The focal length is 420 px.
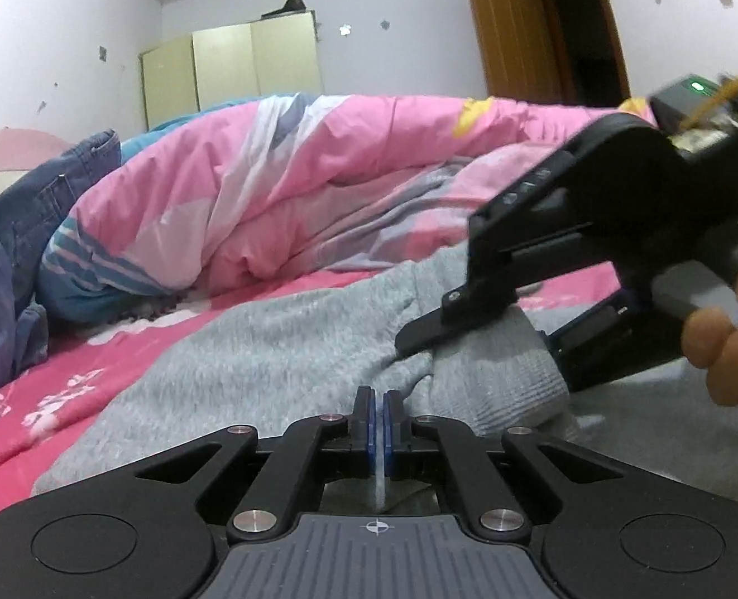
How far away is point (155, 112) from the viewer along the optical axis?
6.427 ft

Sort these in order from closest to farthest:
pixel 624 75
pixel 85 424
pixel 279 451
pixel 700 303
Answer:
pixel 279 451, pixel 700 303, pixel 85 424, pixel 624 75

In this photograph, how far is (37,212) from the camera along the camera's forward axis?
38.9 centimetres

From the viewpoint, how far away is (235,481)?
0.261 ft

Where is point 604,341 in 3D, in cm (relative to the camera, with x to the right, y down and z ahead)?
(10.7, 1.9, 16.9)

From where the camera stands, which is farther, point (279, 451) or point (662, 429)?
point (662, 429)

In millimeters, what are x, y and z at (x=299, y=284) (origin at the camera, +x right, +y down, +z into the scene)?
(-90, -19, 535)

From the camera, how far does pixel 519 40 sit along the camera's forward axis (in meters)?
2.11

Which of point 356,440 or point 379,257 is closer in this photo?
point 356,440

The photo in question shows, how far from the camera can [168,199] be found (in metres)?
0.48

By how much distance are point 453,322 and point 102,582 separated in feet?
0.46

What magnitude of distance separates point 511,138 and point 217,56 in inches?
76.16

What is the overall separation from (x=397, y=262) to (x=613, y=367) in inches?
17.10

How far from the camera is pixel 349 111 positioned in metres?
0.57

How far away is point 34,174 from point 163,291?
250mm

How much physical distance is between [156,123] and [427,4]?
184.8 centimetres

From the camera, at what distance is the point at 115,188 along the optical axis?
44.3 centimetres

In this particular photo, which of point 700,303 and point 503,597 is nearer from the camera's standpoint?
point 503,597

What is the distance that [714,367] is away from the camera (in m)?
0.10

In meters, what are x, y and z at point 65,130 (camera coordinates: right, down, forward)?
(-1.211, -0.671, 1.232)

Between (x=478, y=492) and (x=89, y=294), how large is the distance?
0.56 m

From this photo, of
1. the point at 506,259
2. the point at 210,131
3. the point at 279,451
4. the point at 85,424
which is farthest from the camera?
the point at 210,131

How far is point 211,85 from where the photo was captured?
6.300 ft
